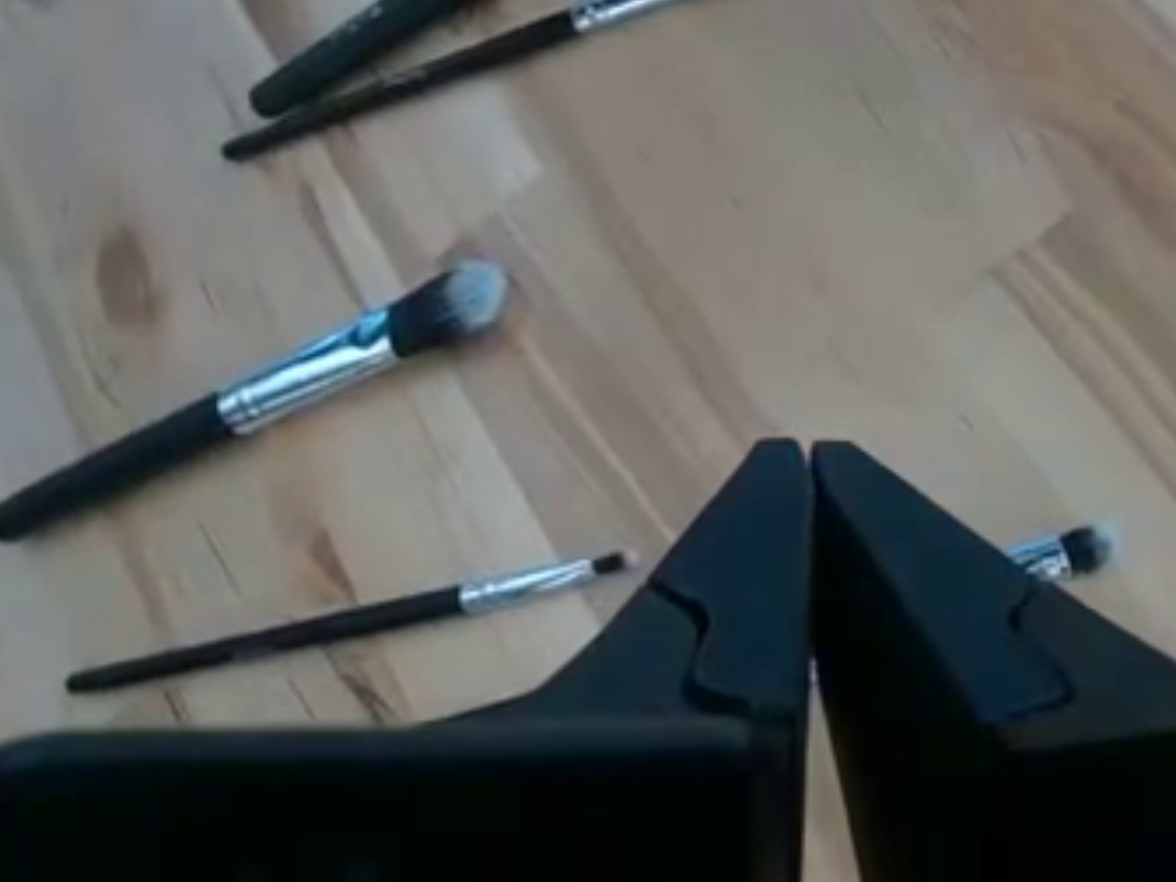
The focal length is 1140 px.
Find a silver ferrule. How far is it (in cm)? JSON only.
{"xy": [348, 355], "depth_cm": 26.0}
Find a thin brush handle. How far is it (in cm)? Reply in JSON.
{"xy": [190, 428], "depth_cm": 26.7}
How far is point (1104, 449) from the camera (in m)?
0.208
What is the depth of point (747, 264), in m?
0.243
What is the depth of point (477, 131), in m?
0.277
